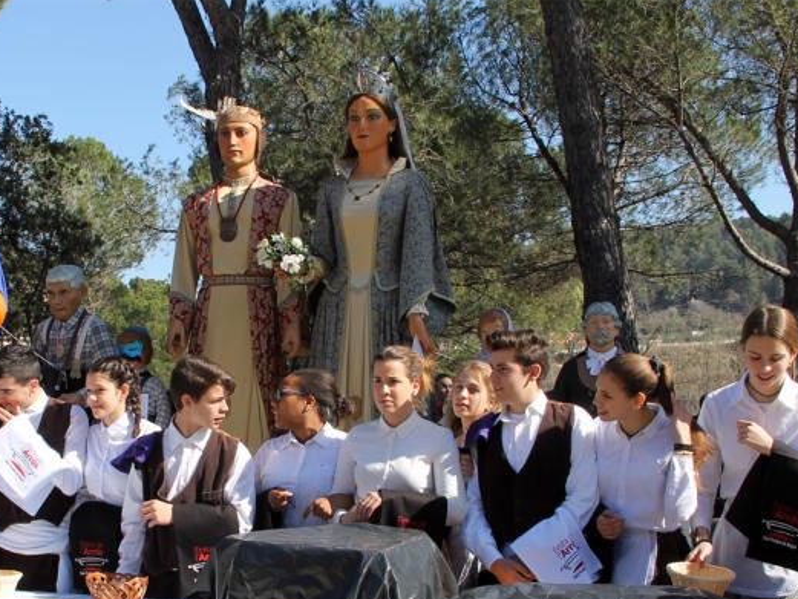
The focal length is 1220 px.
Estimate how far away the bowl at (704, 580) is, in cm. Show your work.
Opposite edges: (666, 569), (732, 581)
Physical size ≈ 17.1 cm
Size in the image = √((732 − 666)² + (581 − 569)²) = 67 px
Depth = focal length × physical size ÷ size in the image = 1220 × 17.1 ÷ 67 = 311.4 cm
